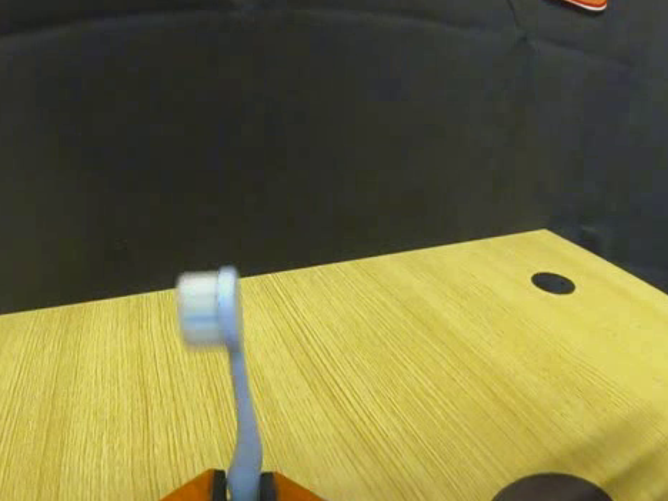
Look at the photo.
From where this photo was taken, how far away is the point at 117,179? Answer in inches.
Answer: Approximately 15.1 in.
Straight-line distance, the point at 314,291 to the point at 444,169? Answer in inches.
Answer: Approximately 8.7 in.
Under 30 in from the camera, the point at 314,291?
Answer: Yes.
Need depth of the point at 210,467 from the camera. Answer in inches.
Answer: Approximately 10.3 in.
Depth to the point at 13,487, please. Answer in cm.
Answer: Approximately 21.1 cm.
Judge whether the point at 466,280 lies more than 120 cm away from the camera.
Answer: No.
